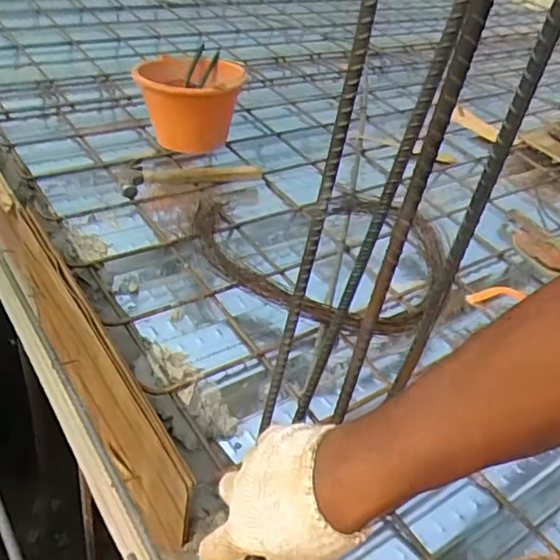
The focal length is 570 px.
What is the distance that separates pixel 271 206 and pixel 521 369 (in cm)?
101.9

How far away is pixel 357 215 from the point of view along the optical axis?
4.086 feet

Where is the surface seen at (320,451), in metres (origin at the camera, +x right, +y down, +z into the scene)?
(0.026, 0.111, 0.369)

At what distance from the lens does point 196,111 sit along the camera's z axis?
4.282 ft

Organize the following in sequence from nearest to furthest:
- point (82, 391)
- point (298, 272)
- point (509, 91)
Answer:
point (82, 391), point (298, 272), point (509, 91)

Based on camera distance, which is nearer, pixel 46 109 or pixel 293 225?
pixel 293 225

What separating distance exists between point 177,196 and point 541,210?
86.3cm

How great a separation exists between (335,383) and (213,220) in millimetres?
409

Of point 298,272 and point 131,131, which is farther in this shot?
point 131,131

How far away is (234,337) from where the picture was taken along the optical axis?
92.2 centimetres

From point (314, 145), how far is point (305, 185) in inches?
12.83

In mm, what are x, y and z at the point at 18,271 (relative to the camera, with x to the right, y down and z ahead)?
(-504, -16, 1107)

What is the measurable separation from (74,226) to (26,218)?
11.3 centimetres

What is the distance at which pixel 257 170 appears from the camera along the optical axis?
4.189 feet

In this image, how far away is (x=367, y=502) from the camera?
0.340 metres

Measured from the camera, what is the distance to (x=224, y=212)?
1188 millimetres

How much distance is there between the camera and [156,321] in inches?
38.64

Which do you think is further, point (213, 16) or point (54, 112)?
point (213, 16)

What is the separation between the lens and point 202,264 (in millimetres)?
1064

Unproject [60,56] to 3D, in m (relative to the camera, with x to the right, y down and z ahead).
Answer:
(-0.689, -0.703, 1.802)

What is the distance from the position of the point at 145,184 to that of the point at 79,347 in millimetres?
412

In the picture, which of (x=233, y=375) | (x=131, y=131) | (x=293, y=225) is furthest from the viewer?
(x=131, y=131)

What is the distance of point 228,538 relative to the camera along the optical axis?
1.400 feet
